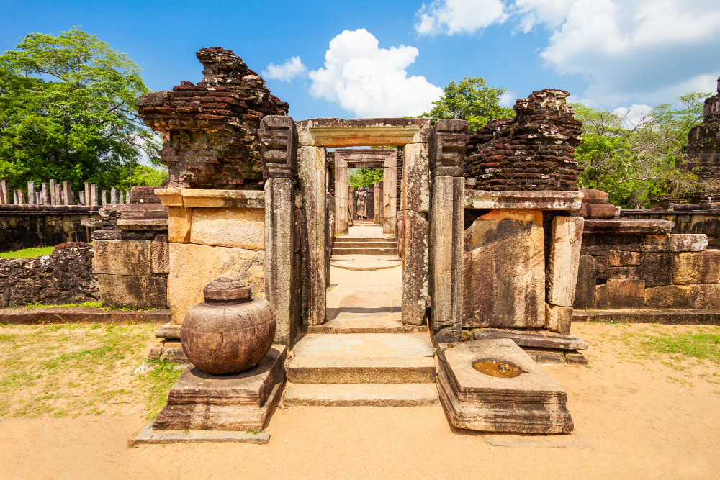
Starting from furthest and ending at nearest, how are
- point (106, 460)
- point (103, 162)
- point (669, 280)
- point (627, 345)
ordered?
point (103, 162) > point (669, 280) > point (627, 345) > point (106, 460)

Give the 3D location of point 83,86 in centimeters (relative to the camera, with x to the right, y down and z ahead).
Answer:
(-1749, -969, 2047)

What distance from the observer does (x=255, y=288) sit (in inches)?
149

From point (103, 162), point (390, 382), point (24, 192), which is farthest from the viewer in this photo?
point (103, 162)

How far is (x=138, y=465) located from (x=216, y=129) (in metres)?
3.24

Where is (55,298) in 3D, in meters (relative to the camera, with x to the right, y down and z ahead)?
(-5.10, 0.98, 5.43)

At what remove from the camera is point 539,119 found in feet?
14.0

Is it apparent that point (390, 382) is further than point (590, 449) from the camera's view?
Yes

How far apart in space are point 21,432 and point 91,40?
27931 millimetres

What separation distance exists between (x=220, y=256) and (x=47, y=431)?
1.98 m

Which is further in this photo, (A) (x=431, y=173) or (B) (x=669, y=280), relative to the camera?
(B) (x=669, y=280)

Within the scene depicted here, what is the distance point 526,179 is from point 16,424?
5.66 meters

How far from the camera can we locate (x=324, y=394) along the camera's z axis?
317 cm

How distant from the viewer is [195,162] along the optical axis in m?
3.83

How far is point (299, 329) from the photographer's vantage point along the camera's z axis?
4.12 m

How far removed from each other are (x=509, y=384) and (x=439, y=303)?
3.59ft

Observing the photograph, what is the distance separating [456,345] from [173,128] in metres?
4.10

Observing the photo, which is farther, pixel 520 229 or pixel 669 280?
pixel 669 280

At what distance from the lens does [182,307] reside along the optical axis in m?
3.80

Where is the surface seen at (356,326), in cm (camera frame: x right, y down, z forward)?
(-4, 110, 412)

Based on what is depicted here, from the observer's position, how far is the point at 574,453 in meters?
2.52

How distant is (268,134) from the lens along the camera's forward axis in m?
3.44

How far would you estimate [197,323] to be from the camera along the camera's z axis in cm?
273
